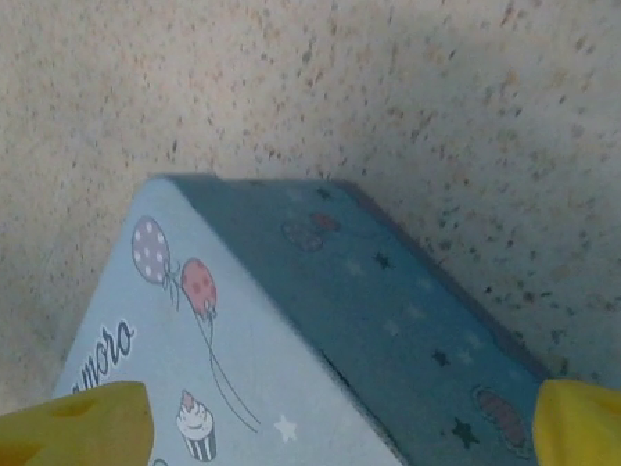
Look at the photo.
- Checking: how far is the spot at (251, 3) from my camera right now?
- 213 millimeters
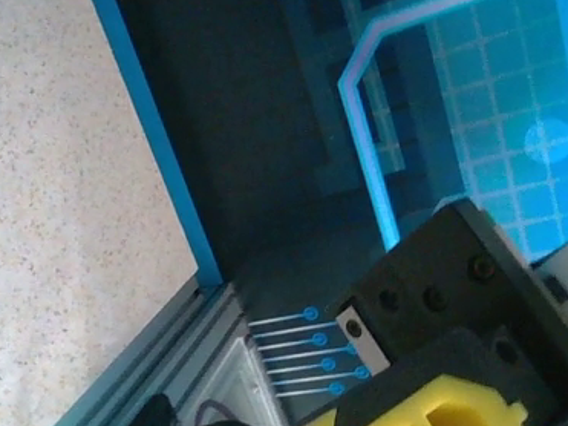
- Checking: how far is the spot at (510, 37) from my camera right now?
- 581 millimeters
